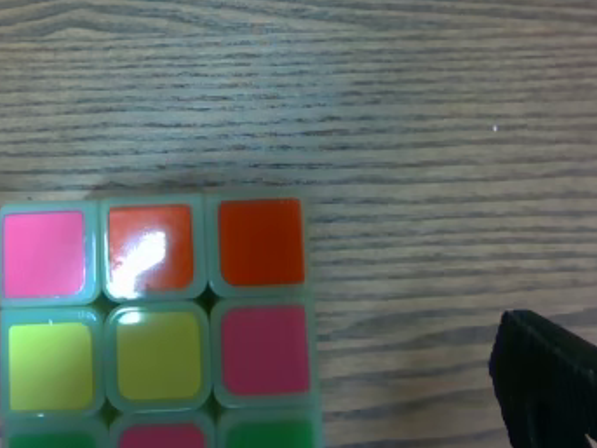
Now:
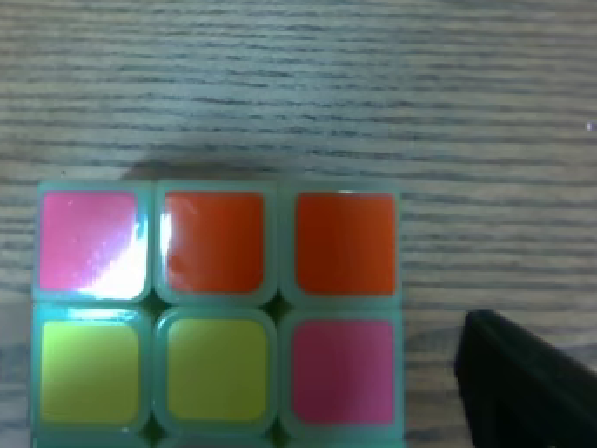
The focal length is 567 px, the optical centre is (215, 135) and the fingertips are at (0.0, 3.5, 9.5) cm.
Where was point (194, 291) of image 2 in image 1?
[135, 291]
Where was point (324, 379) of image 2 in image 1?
[249, 357]
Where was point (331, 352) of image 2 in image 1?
[254, 335]
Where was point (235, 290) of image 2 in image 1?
[171, 287]
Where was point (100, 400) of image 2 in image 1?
[60, 389]
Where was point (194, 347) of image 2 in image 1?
[138, 338]
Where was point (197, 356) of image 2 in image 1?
[141, 346]
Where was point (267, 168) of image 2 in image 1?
[212, 182]
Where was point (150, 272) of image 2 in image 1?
[98, 277]
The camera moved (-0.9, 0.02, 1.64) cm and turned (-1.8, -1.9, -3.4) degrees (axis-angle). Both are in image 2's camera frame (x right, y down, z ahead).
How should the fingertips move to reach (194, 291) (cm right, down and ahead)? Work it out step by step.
Same point in image 1: (135, 291)
Lens distortion: small
Without the rotation = (135, 291) rotated by (1.8, 1.9, 3.4) degrees = (146, 267)
Parallax in x = 146 − 194 = -48 px
Pixels from centre = 146 − 215 = -69 px
Depth = (focal length × move right − pixels from centre × move ahead) ÷ parallax = (567 × (-0.9) − (-69) × 1.64) ÷ (-48) = (-510.3 − (-113.16)) ÷ (-48) = -397.14 ÷ (-48) = 8.3 cm
Right of the camera = (x − centre x) × depth ÷ focal length = (194 − 215) × 8.3 ÷ 567 = -0.3 cm
Down from the camera = (y − centre y) × depth ÷ focal length = (291 − 135) × 8.3 ÷ 567 = 2.3 cm
From the fingertips = (right, down, depth) − fingertips = (-0.3, 2.3, 8.3) − (0.0, 3.5, 9.5) = (-0.3, -1.2, -1.2) cm
Is that point where the fingertips would close? maybe
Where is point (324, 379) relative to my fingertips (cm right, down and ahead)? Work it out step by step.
Same point in image 1: (249, 357)
Lens distortion: small
Without the rotation = (249, 357) rotated by (1.8, 1.9, 3.4) degrees = (255, 339)
Parallax in x = 255 − 324 = -69 px
Pixels from centre = 255 − 215 = 40 px
Depth = (focal length × move right − pixels from centre × move ahead) ÷ parallax = (567 × (-0.9) − 40 × 1.64) ÷ (-69) = (-510.3 − 65.6) ÷ (-69) = -575.9 ÷ (-69) = 8.3 cm
Right of the camera = (x − centre x) × depth ÷ focal length = (324 − 215) × 8.3 ÷ 567 = 1.6 cm
Down from the camera = (y − centre y) × depth ÷ focal length = (379 − 135) × 8.3 ÷ 567 = 3.6 cm
From the fingertips = (right, down, depth) − fingertips = (1.6, 3.6, 8.3) − (0.0, 3.5, 9.5) = (1.6, 0.1, -1.2) cm
Is that point where the fingertips would close? yes
